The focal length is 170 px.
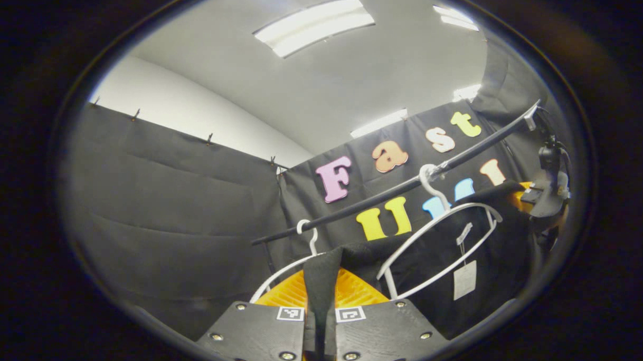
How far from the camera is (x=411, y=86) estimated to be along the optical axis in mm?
1992

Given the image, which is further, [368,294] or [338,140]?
[338,140]

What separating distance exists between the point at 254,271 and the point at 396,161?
1.167m

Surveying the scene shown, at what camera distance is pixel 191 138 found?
0.914m

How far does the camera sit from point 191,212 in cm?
67.8

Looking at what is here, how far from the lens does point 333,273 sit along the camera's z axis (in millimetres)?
107

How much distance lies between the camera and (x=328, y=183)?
125.7 centimetres

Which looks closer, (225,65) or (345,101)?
(225,65)

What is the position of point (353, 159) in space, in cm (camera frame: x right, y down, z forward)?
(24.0, -17.2, 122.0)

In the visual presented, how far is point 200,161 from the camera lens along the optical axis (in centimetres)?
90.4

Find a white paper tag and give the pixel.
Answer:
(464, 280)

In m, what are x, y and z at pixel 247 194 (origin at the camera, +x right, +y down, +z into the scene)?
(-0.519, 0.116, 1.108)

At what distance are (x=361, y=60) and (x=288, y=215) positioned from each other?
2.277 m

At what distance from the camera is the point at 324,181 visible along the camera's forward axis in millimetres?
1283

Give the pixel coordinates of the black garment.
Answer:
(437,261)

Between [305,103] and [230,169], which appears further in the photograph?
[305,103]

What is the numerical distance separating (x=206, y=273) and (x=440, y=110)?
186.1cm

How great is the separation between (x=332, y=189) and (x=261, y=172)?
2.103ft

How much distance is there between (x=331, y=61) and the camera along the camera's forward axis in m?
1.656

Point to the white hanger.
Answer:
[442, 235]
